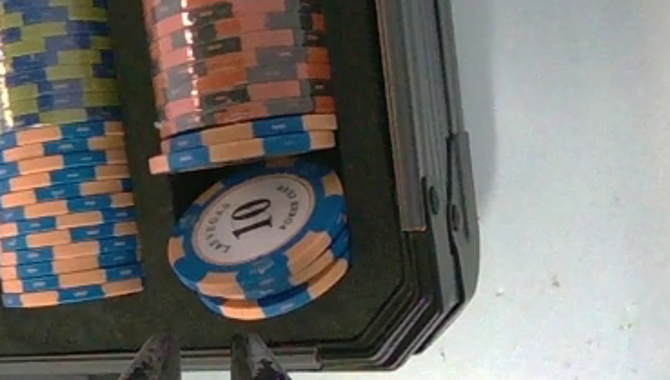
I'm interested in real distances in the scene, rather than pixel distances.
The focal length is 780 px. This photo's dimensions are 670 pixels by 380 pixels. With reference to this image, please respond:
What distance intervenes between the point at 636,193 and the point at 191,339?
0.349 ft

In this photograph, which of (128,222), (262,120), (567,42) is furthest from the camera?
(567,42)

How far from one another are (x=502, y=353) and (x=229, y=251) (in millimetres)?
80

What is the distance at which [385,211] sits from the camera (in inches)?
6.23

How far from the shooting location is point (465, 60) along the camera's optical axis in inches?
8.03

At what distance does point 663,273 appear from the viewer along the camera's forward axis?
0.189 meters

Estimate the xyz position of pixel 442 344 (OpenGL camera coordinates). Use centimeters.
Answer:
(2.7, -4.0, -20.7)

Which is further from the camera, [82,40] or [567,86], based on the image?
[567,86]

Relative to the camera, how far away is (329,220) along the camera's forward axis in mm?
158

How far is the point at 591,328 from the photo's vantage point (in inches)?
7.65

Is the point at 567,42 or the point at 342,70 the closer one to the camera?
the point at 342,70

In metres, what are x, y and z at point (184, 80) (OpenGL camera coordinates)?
(-0.031, 0.022, -0.157)

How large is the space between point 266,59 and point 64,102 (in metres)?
0.049

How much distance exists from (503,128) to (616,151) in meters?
0.026

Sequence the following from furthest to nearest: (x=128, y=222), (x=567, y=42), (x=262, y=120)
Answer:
(x=567, y=42) > (x=128, y=222) > (x=262, y=120)

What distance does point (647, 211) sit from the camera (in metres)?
0.190

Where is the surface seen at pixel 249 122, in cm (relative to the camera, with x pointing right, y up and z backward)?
(-1.7, 1.3, -15.4)

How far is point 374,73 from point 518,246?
0.218 feet

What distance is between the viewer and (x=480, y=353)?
203mm

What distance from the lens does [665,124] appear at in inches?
7.43

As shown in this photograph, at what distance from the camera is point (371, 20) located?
159 mm

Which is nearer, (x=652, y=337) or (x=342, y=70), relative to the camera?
(x=342, y=70)

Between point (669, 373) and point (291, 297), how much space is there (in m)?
0.092
